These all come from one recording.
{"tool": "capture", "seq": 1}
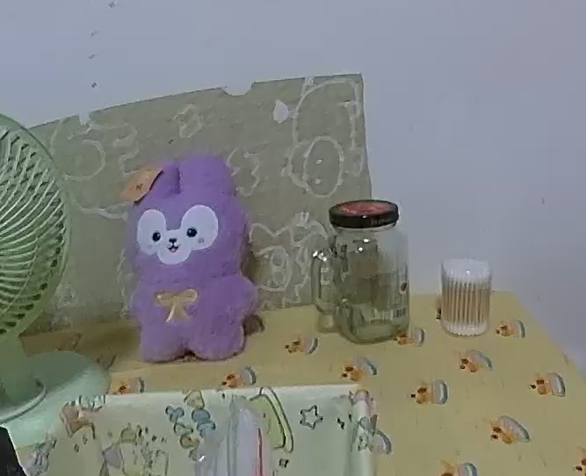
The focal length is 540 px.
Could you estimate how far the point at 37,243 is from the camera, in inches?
16.3 inches.
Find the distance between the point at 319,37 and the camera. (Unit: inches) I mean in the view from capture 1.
23.7 inches.
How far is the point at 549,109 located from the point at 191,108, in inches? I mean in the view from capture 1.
17.3 inches.
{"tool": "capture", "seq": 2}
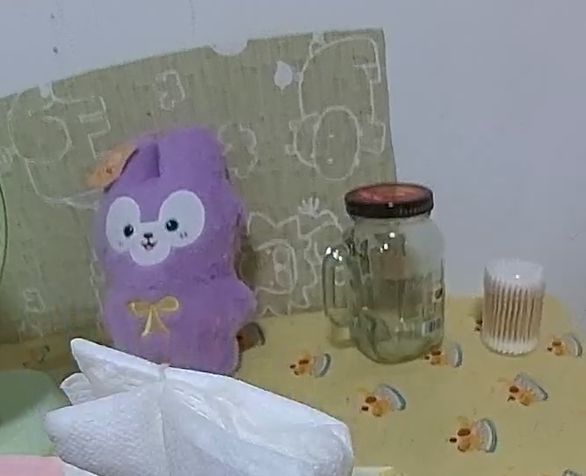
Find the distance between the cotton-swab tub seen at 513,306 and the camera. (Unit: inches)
17.2 inches.
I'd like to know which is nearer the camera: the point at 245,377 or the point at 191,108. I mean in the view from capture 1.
The point at 245,377.
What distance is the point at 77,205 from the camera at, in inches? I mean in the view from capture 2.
20.8 inches.
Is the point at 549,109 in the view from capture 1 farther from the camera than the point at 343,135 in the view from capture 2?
Yes.
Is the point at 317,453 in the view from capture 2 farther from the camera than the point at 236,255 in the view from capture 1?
No.
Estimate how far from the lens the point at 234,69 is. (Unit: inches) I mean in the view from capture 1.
23.9 inches.
